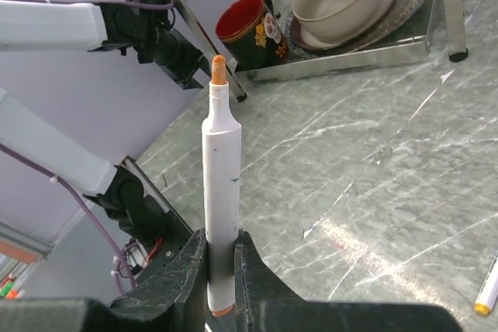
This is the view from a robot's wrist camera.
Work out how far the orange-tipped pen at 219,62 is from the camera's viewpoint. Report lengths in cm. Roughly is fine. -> 10 cm.
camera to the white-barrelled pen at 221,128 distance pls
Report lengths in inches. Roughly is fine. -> 4 in.
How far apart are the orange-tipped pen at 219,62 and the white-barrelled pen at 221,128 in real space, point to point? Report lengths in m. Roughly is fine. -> 0.02 m.
